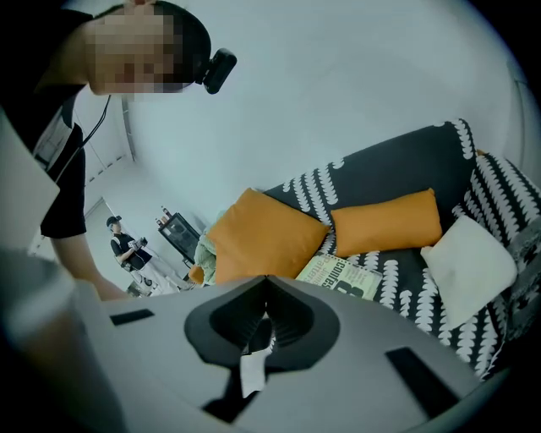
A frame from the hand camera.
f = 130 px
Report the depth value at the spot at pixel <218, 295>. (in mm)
69 mm
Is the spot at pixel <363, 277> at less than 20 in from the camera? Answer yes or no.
yes
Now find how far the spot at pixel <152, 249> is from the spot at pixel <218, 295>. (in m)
3.092 m
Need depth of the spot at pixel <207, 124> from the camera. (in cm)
63.4 cm
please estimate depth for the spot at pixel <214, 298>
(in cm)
6.5 cm
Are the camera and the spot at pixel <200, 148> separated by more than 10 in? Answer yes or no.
yes
